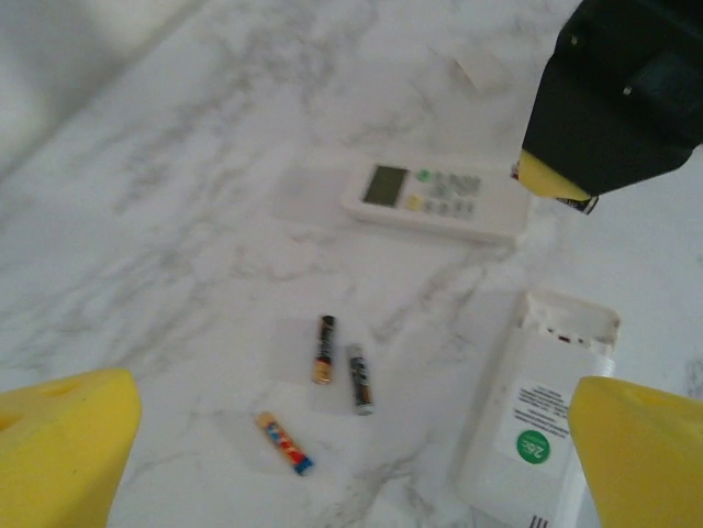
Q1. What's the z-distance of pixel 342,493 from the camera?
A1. 23.2 cm

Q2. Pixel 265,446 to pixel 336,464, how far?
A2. 4.5 cm

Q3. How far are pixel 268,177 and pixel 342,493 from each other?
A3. 25.1 cm

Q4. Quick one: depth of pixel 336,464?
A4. 24.0 cm

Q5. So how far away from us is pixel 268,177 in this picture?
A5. 37.1 cm

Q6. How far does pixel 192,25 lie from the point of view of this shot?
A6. 54.6 cm

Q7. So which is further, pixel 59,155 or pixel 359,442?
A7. pixel 59,155

